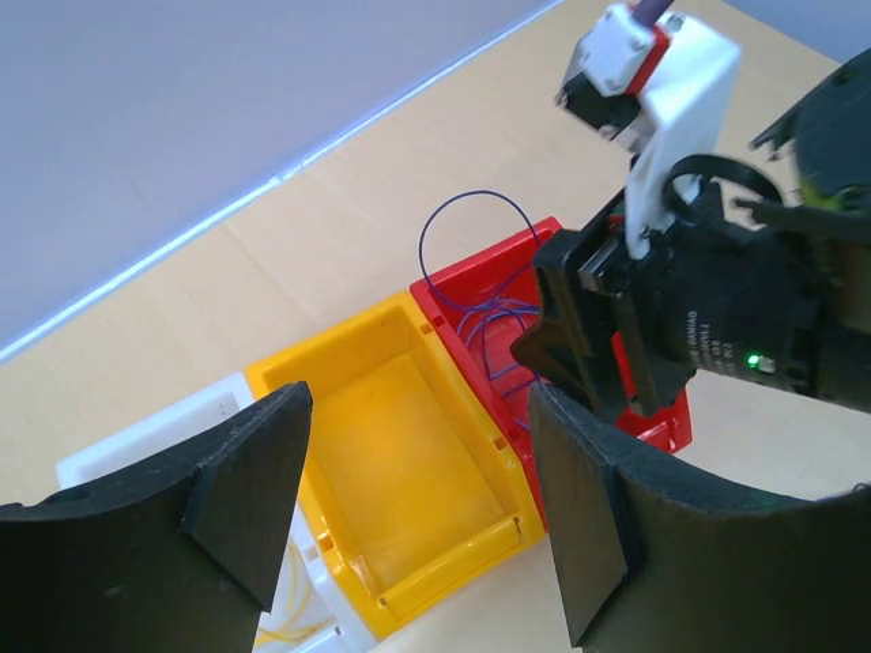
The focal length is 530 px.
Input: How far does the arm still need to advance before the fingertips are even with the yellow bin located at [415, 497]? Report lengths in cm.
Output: 6.6
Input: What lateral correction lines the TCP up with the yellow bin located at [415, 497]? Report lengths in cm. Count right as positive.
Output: -1.1
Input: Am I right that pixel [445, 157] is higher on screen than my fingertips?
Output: yes
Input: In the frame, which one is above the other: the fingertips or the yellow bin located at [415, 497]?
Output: the fingertips
